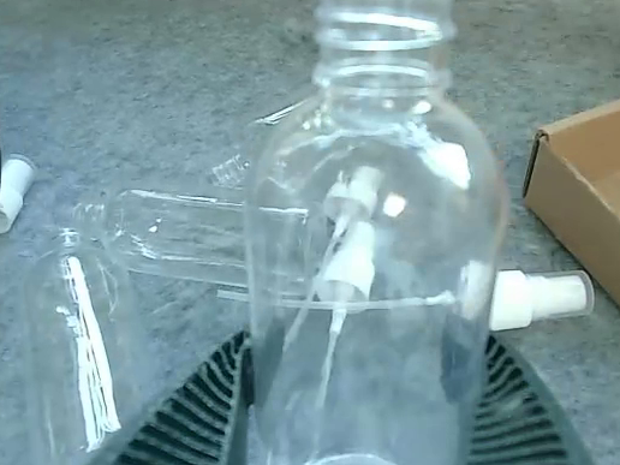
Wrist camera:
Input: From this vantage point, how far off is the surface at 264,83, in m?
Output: 0.351m
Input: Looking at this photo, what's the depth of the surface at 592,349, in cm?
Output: 20.2cm
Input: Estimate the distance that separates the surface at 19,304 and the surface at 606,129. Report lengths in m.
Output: 0.274m
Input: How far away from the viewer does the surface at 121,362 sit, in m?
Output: 0.227m
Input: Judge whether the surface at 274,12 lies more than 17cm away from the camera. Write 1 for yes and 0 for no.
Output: 1
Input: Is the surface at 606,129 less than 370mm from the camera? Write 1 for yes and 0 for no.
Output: 1
